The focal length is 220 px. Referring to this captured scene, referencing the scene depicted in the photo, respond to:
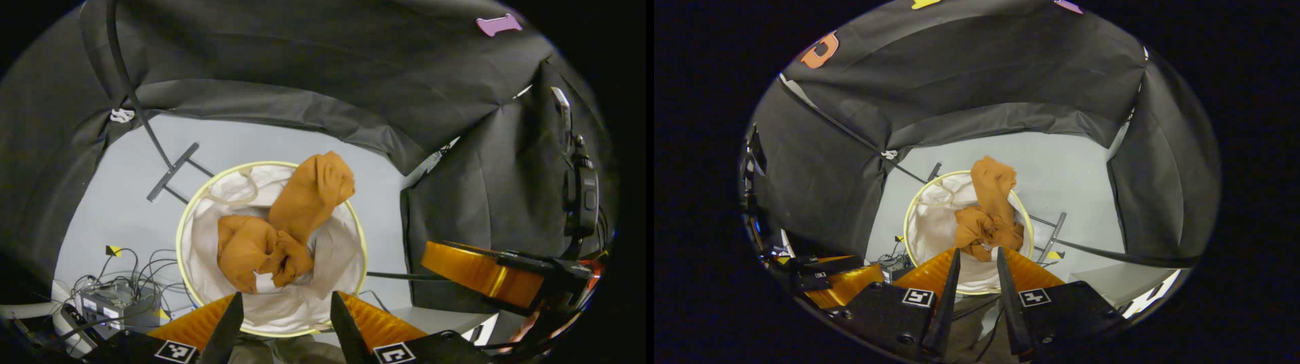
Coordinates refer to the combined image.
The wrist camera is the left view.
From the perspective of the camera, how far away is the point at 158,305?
1.395 feet

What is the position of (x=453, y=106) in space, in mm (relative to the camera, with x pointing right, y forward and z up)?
(520, 703, 343)

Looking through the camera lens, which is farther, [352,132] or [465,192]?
[352,132]

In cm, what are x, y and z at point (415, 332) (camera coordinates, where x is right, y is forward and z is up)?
(5.2, 7.9, -8.3)

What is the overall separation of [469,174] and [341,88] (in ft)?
1.985

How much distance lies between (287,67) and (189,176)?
57.7 centimetres

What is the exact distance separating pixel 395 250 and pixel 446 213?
11.11 inches

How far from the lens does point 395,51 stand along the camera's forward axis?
23.12 inches

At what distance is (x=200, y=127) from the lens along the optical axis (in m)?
0.797

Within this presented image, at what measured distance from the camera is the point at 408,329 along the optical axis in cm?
8.2

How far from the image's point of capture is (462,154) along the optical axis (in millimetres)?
757

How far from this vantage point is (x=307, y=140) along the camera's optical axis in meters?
0.935

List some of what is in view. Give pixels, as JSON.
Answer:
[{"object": "laundry hamper", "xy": [191, 220]}]

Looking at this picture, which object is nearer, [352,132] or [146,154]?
[146,154]

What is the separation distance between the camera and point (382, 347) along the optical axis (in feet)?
0.204

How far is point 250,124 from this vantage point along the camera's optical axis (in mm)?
881

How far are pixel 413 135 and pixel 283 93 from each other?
1.962 feet
